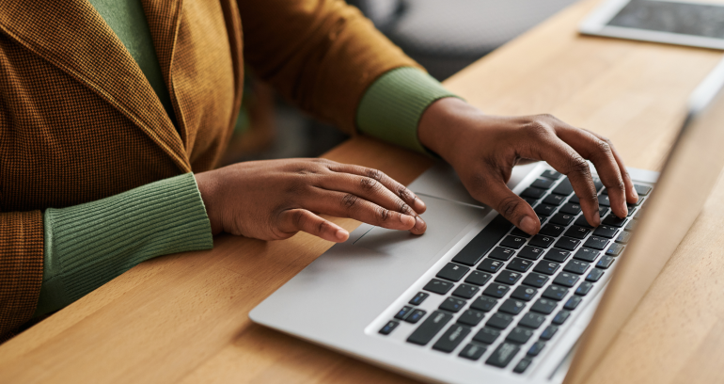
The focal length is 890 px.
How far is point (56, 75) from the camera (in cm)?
70.9
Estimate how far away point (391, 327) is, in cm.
59.7
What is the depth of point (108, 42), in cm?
72.5
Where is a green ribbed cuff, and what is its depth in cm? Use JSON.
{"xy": [119, 237], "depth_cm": 69.3}
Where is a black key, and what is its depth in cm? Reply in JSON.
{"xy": [483, 241], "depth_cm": 68.1}
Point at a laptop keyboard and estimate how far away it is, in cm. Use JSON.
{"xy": [520, 278], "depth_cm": 62.7}
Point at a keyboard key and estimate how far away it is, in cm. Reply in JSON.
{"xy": [430, 328], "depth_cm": 59.0}
